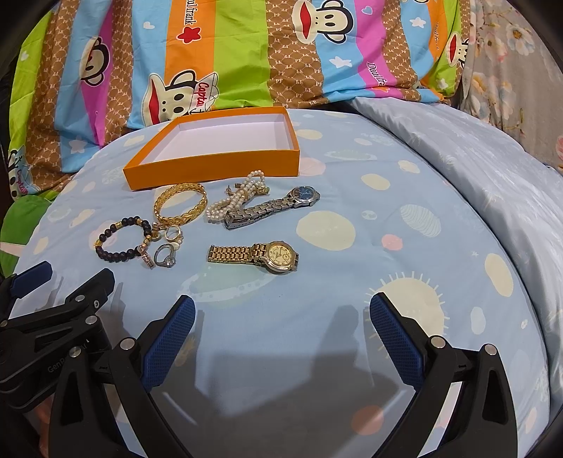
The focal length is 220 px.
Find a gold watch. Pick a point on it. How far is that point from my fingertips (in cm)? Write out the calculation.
Where the fingertips would meet: at (284, 297), depth ~ 12.9 cm
Gold watch: at (276, 256), depth ~ 15.1 cm
Ahead = object depth - fingertip depth = 15.1 - 12.9 = 2.2 cm
Right of the fingertips ~ -0.5 cm
Down from the fingertips ~ -2.3 cm
Distance = sqrt(ahead**2 + right**2 + down**2) = sqrt(2.2**2 + (-0.5)**2 + (-2.3)**2) = 3.2 cm
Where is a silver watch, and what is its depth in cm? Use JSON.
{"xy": [302, 196], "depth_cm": 20.0}
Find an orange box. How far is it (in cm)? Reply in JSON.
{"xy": [221, 143], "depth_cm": 30.1}
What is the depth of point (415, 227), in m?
0.182
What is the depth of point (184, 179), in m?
0.223
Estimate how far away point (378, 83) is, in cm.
47.3
